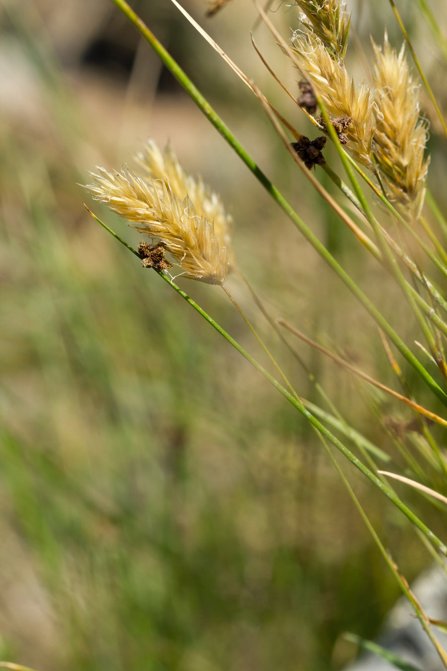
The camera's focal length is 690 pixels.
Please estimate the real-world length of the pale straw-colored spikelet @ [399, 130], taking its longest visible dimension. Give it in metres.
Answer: 0.031 m.
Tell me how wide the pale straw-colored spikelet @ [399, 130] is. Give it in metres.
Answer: 0.009 m.
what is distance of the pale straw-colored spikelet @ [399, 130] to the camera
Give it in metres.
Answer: 0.116 m.
